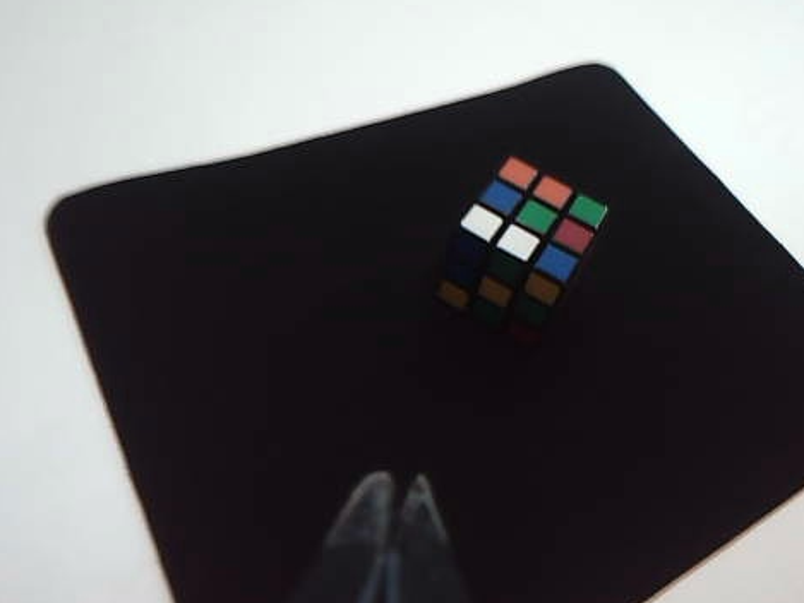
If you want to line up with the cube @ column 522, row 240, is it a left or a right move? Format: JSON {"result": "right"}
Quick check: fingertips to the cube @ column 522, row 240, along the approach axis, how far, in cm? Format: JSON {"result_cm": 23.6}
